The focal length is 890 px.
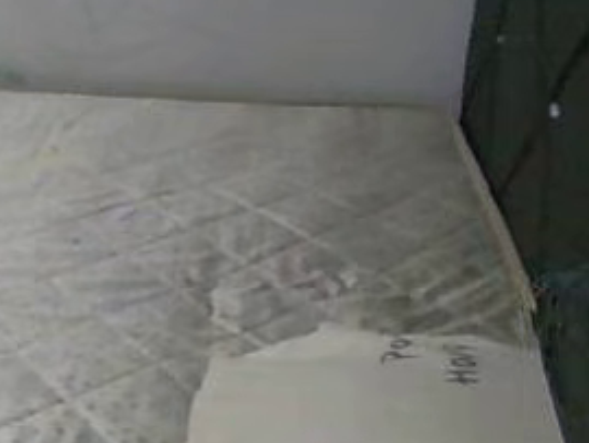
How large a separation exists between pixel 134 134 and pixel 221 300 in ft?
1.405

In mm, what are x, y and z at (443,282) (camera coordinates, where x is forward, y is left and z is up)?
(937, -150, -63)

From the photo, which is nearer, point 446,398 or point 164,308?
point 446,398

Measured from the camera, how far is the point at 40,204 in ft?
3.394

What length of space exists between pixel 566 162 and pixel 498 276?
14.5 centimetres

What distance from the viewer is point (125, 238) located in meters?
0.976

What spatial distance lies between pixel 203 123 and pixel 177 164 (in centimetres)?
14.7

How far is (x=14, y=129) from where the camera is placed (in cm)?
122.0

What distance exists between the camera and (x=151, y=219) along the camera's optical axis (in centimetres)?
102.1

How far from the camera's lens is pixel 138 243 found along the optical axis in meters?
0.968

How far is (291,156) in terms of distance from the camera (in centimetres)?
119.4

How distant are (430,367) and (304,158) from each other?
63.9cm

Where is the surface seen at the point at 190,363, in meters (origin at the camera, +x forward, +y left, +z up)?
(0.789, 0.093, -0.127)

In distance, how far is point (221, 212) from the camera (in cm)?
104.3

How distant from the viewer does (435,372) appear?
57.5 cm

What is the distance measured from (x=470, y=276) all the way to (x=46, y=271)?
44.1 centimetres

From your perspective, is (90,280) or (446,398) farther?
(90,280)

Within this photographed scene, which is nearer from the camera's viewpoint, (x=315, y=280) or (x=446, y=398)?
(x=446, y=398)

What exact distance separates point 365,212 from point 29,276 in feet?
1.306

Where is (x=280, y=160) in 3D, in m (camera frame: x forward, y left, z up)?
(1.178, 0.021, 0.080)

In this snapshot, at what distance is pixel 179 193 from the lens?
108.1 cm
